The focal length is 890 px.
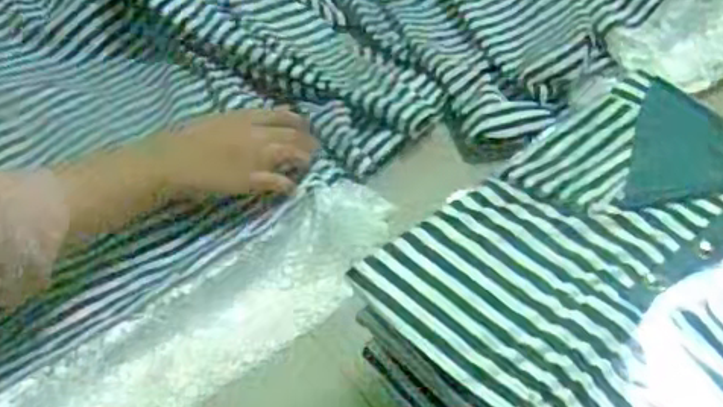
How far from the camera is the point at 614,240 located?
20.86 inches

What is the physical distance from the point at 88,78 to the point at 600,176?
549 millimetres

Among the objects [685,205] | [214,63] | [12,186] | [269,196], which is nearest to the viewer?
[685,205]

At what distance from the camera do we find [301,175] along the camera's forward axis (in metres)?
0.78

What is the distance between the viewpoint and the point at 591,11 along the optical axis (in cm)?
84.5

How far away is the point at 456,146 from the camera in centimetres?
85.9

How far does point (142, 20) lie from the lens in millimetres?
908

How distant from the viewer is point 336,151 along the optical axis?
0.83m

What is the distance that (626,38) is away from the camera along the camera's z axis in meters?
0.83

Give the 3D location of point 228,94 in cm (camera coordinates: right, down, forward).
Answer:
(-12.1, -10.2, 85.6)

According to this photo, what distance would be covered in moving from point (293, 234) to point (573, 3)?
36.3 cm

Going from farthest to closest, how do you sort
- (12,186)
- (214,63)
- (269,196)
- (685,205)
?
(214,63) > (269,196) > (12,186) > (685,205)

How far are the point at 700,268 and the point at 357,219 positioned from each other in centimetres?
34.2

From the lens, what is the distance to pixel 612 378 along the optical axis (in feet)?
1.57

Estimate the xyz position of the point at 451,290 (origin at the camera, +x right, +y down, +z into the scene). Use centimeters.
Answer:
(5.6, 5.3, 54.2)

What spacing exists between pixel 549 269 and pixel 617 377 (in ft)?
0.27

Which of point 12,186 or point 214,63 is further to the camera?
point 214,63

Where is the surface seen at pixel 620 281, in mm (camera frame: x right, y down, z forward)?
(153, 46, 510)

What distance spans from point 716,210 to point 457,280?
0.544 ft

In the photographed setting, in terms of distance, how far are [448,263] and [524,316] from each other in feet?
0.21

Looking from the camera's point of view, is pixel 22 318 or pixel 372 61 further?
pixel 372 61

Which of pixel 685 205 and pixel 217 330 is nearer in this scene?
pixel 685 205

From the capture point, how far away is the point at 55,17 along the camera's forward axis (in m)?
0.94
